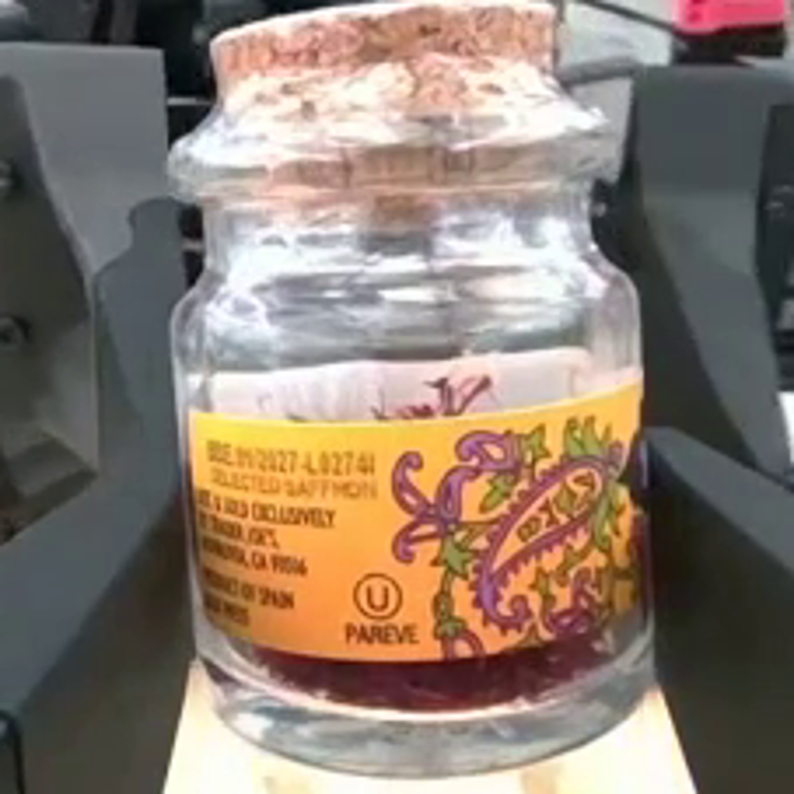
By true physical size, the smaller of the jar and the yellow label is the yellow label.
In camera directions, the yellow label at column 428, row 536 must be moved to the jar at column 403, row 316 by 0.1 inches to the left, 0.6 inches up and 0.0 inches forward.
